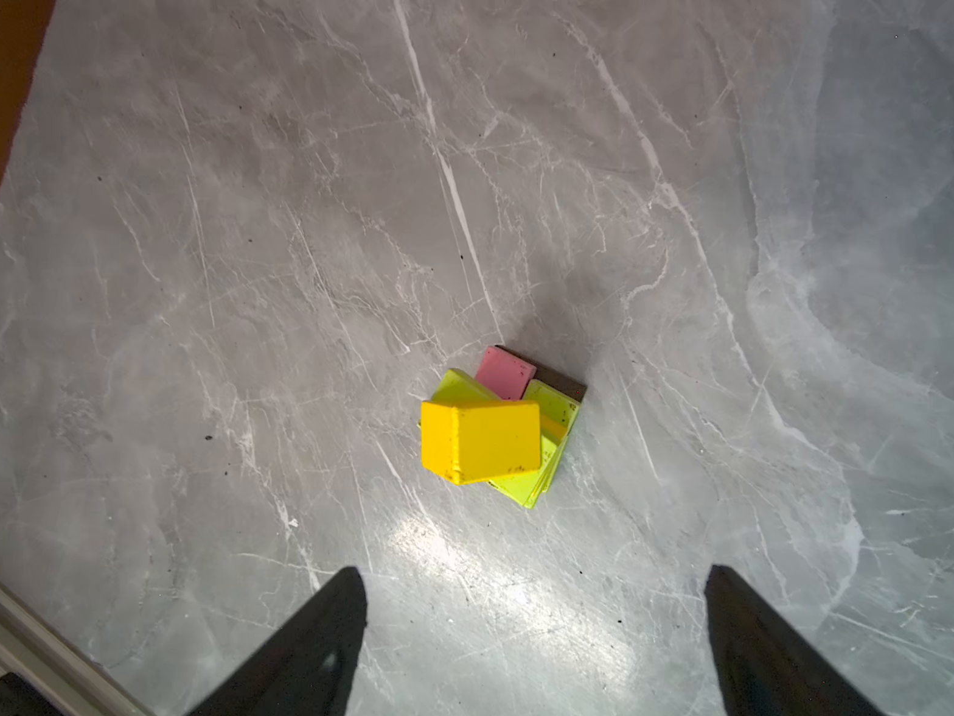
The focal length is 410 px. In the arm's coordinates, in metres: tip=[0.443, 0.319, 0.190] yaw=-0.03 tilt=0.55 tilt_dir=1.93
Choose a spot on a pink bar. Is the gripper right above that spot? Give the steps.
Pink bar: at (505, 374)
Where the gripper would land: (590, 447)
Offset right in the image ≈ -0.043 m
Offset up in the image ≈ 0.044 m
Image right, in the arm's axes = (cos(yaw), sin(yaw)) = (cos(-0.03), sin(-0.03)) = (1.000, -0.030)
Image up, in the arm's axes = (-sin(yaw), cos(yaw)) = (0.030, 1.000)
Move = offset right × image right + offset up × image up = -0.043 × (1.000, -0.030) + 0.044 × (0.030, 1.000) = (-0.042, 0.045) m
Target = tip + move = (0.443, 0.319) + (-0.042, 0.045) = (0.401, 0.364) m
Distance to move = √((-0.042)² + 0.045²) = 0.062 m
Lined up (within 0.02 m)? 0.062 ≥ 0.02, so no
